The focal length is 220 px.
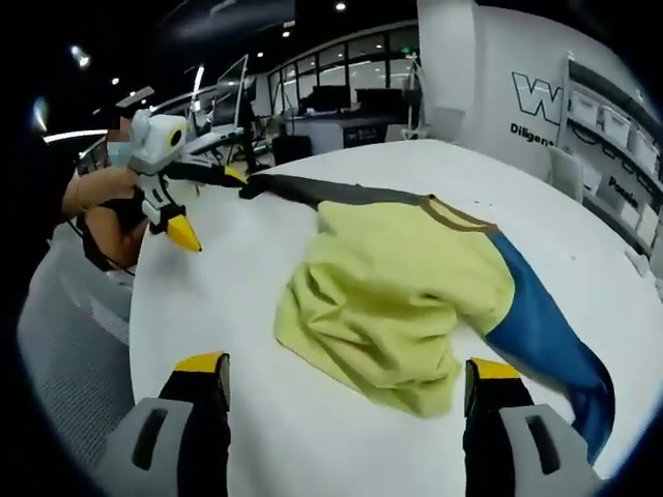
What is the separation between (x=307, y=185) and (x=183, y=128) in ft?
0.823

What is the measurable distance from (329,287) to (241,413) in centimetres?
12.4

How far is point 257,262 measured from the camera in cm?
25.1

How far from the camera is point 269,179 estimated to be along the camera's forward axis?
42.0cm

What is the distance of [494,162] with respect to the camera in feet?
2.205

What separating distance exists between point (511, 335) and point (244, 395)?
231 mm

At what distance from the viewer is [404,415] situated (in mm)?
119

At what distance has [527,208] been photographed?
36.0 centimetres

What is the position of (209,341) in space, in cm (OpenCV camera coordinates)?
(-12.6, 7.7, 16.8)

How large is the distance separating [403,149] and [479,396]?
2.565ft

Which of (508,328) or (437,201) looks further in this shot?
(437,201)

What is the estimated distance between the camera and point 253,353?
16.1 cm

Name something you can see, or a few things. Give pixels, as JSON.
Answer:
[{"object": "blue sleeve", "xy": [544, 342]}]

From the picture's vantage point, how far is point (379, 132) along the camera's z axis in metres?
2.022

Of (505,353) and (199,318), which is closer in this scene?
(505,353)

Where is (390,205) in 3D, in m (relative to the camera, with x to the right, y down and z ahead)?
(0.073, -0.086, 0.337)

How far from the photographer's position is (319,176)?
1.545 feet

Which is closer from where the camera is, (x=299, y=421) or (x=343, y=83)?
(x=299, y=421)
